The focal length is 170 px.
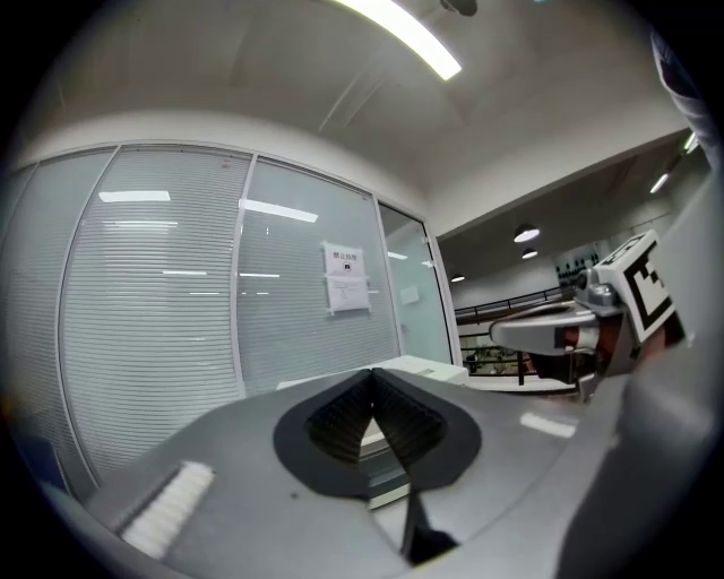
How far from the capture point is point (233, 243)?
0.75m

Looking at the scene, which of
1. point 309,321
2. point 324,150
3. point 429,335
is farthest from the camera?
point 429,335

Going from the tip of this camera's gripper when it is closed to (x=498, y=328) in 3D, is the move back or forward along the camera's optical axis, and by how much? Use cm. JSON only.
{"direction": "forward", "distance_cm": 3.4}

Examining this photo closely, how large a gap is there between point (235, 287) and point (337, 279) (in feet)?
1.95

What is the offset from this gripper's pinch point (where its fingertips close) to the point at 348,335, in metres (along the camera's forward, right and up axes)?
(0.936, -0.098, -0.252)

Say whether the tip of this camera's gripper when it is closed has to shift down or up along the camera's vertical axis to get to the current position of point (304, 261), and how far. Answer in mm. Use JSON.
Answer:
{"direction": "up", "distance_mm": 207}

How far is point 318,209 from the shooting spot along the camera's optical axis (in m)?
1.14

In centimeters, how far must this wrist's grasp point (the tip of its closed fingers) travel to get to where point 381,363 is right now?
42.8

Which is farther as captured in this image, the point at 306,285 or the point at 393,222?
the point at 393,222

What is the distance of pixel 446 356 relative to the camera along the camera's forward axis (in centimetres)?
180.8

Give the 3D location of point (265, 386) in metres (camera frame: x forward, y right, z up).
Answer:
(0.692, -0.478, -0.485)

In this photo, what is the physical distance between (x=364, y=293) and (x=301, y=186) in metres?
0.92

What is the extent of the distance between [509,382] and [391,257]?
1935 mm

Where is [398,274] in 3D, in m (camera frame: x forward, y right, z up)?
(1.588, 0.337, 0.123)

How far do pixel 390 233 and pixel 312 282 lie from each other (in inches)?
40.74

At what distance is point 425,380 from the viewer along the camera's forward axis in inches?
3.34

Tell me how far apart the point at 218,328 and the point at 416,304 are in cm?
158.9

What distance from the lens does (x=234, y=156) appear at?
0.82 meters

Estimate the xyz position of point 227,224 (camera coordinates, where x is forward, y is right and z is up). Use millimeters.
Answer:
(750, -737, 342)

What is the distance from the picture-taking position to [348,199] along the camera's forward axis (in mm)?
1351

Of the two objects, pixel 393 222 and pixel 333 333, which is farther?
pixel 393 222

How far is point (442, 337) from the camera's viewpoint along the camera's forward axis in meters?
1.83

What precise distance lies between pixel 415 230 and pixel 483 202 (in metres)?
0.89

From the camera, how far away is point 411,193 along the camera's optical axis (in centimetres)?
207.1

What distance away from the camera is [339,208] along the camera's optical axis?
1263 mm

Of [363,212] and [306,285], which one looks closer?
[306,285]

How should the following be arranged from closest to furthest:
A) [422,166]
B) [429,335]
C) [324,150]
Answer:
[324,150] → [429,335] → [422,166]
